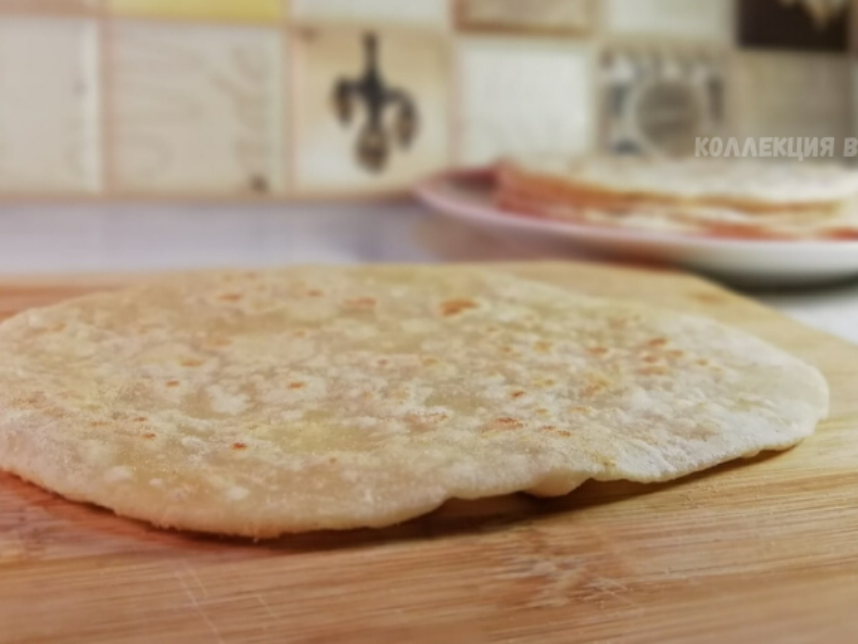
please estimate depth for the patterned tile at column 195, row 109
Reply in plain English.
About 79.2 cm from the camera.

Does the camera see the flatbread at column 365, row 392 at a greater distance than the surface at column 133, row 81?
No.

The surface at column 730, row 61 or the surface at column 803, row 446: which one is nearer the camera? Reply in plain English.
Pretty sure it's the surface at column 803, row 446.

